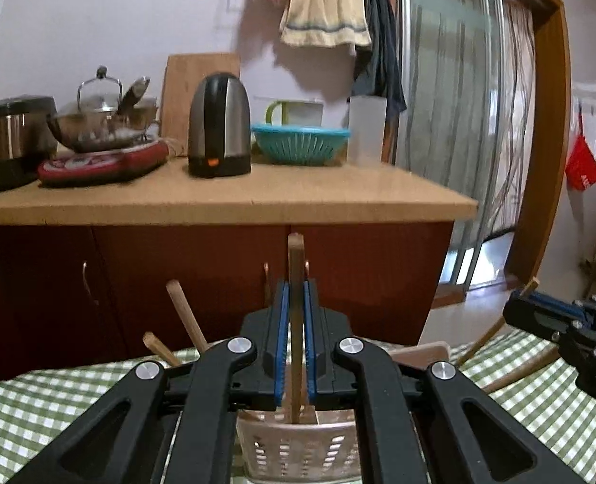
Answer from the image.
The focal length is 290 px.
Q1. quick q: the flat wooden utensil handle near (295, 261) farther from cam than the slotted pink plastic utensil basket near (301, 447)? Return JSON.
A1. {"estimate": false}

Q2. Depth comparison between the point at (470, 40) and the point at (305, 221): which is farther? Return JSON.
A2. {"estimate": "point at (470, 40)"}

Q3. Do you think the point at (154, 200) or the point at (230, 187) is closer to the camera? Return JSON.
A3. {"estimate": "point at (154, 200)"}

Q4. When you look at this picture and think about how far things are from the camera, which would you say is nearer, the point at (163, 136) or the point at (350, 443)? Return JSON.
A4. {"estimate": "point at (350, 443)"}

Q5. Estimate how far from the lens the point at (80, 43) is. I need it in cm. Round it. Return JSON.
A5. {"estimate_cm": 66}

